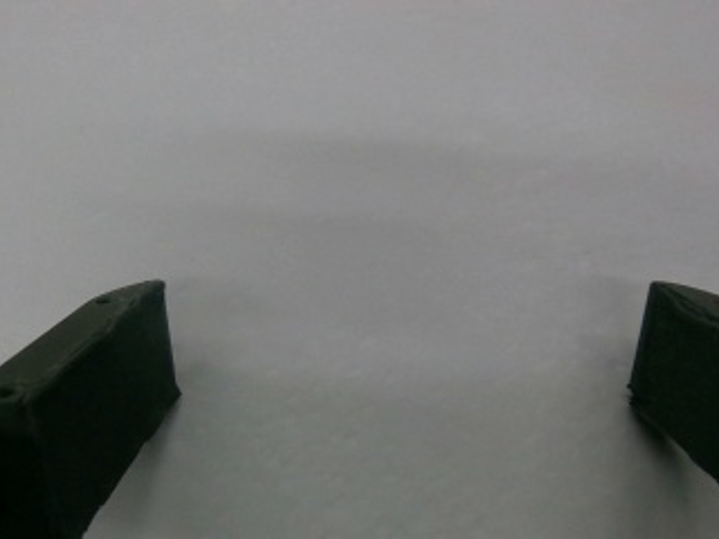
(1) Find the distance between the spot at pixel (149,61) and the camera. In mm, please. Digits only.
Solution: 144
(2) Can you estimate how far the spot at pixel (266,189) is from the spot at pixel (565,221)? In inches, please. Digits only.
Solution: 3.1
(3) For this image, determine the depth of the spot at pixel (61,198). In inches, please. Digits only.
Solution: 5.0
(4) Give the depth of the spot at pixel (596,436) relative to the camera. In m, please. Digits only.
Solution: 0.102
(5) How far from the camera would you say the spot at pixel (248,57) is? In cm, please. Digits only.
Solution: 14.5
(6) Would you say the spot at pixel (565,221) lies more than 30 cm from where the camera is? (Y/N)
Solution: N.
